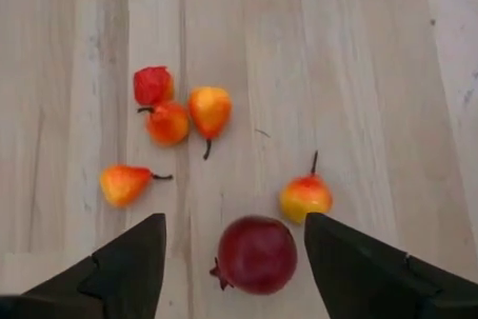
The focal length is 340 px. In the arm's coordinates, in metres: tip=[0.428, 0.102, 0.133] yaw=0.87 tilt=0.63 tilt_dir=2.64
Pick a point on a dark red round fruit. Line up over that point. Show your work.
Dark red round fruit: pixel (257, 259)
Going straight down, the gripper lands at: (242, 240)
Offset right in the picture ≈ 0.008 m
Offset up in the picture ≈ -0.011 m
Picture right, in the arm's axes = (cos(yaw), sin(yaw)) = (cos(0.87), sin(0.87)) = (0.645, 0.764)
Picture up, in the arm's axes = (-sin(yaw), cos(yaw)) = (-0.764, 0.645)
Move = offset right × picture right + offset up × picture up = 0.008 × (0.645, 0.764) + (-0.011) × (-0.764, 0.645) = (0.014, -0.001) m
New position = tip + move = (0.428, 0.102) + (0.014, -0.001) = (0.442, 0.101) m
Length of the move = √(0.014² + (-0.001)²) = 0.014 m
Lined up to begin with (within 0.02 m)? 0.014 < 0.02, so yes
